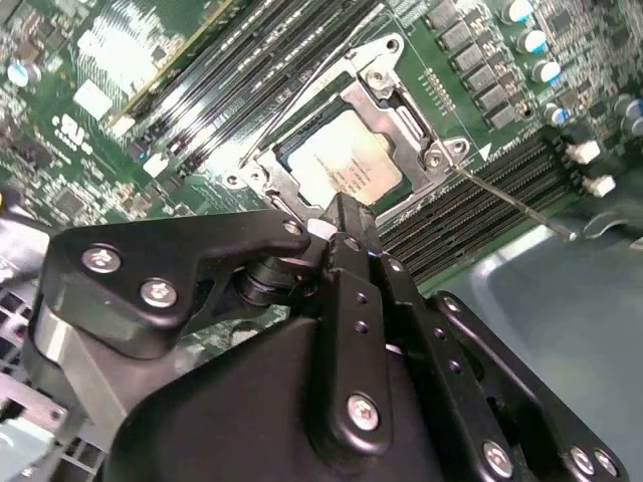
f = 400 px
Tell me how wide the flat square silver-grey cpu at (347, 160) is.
4.6 centimeters
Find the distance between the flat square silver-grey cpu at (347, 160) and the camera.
18.5 centimeters
